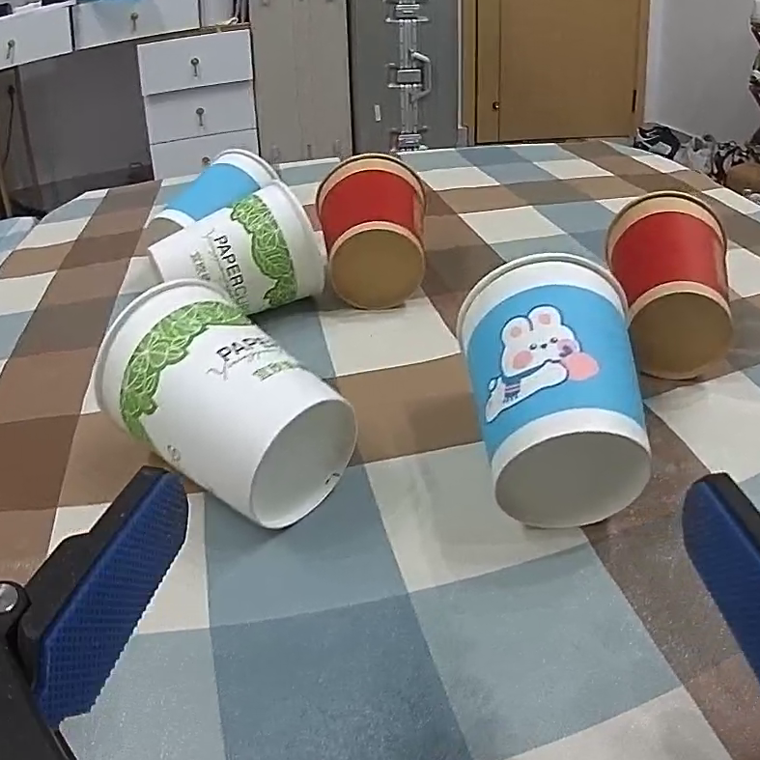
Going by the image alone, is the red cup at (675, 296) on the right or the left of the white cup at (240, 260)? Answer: right
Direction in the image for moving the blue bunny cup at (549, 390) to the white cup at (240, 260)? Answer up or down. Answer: up
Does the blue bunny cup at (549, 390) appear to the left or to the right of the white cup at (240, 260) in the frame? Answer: right
